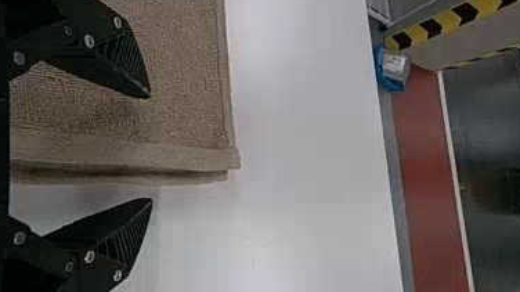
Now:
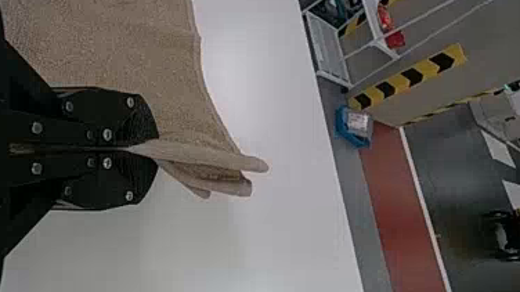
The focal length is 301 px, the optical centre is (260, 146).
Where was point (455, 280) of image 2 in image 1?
[473, 231]
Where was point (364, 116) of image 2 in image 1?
[401, 58]
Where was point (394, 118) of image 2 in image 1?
[435, 62]
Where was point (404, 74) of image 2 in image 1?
[456, 9]
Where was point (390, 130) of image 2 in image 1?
[428, 75]
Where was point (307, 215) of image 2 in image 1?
[346, 162]
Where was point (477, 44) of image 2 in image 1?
out of view
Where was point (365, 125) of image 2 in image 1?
[402, 68]
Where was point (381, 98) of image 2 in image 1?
[423, 39]
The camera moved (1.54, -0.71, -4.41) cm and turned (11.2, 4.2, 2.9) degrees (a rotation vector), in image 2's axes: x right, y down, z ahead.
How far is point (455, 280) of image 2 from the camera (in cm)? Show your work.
Match in image 1: (473, 231)
Lens distortion: small
Corrected for the turn = (473, 231) rotated by (-11.2, -4.2, -2.9) degrees = (461, 282)
Disparity in x = 461 − 455 = 6 px, too small to triangulate
Depth by eye ≈ 262.8 cm
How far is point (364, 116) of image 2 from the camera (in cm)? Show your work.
Match in image 1: (401, 58)
Lens distortion: small
Corrected for the turn = (401, 58) rotated by (-11.2, -4.2, -2.9) degrees = (367, 115)
Disparity in x = 367 − 364 = 3 px, too small to triangulate
Depth by eye ≈ 211.6 cm
